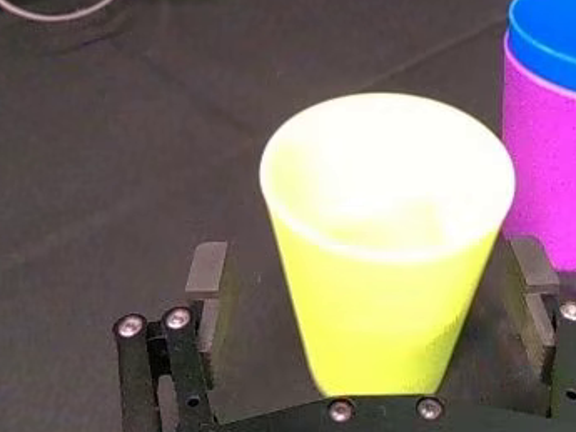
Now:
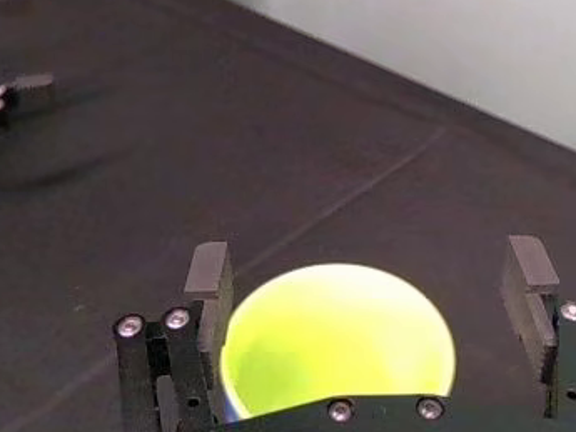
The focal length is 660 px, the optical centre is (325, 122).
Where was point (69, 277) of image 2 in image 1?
[263, 53]
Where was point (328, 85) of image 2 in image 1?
out of view
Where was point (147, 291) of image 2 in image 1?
[339, 65]
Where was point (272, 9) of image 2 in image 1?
out of view
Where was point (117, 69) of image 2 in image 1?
out of view
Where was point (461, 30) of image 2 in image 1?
out of view
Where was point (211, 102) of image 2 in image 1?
out of view
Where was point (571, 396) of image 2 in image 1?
on the gripper
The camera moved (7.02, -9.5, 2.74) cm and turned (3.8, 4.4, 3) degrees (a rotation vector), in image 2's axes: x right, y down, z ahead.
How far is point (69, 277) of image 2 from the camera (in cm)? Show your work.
Match in image 1: (263, 53)
Lens distortion: small
Without the rotation = (263, 53) rotated by (-3.8, -4.4, -3) degrees = (209, 101)
Shift in y = 101 − 277 = -176 px
Pixels from centre = 101 − 122 = -21 px
Depth = (focal length × move down − pixels from centre × move ahead) ÷ shift = (660 × (-9.5) − (-21) × 2.74) ÷ (-176) = (-6270 − (-57.54)) ÷ (-176) = -6212.46 ÷ (-176) = 35.3 cm
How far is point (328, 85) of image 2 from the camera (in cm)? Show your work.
Match in image 1: out of view, so can't triangulate
Estimated depth ≈ 52.2 cm
